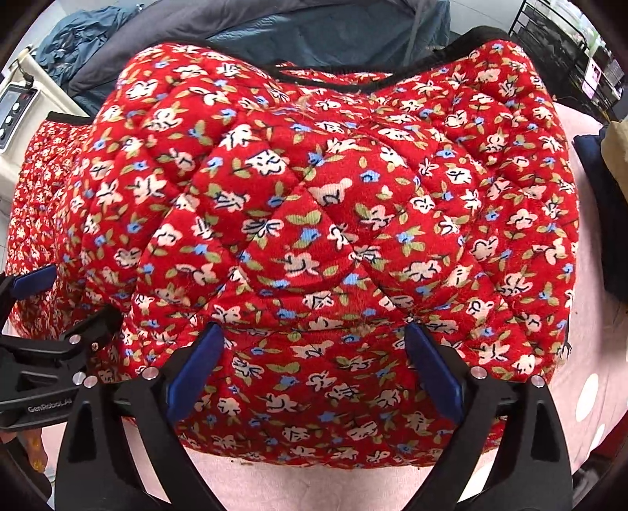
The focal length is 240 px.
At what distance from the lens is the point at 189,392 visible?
75mm

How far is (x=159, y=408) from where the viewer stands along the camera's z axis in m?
0.056

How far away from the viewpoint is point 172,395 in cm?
6.3

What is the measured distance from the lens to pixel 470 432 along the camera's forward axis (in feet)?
0.144

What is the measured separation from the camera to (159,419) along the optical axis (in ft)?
0.164

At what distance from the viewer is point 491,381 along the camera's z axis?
62mm

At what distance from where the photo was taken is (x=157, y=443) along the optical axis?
0.041 meters

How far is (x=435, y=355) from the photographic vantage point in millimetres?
84
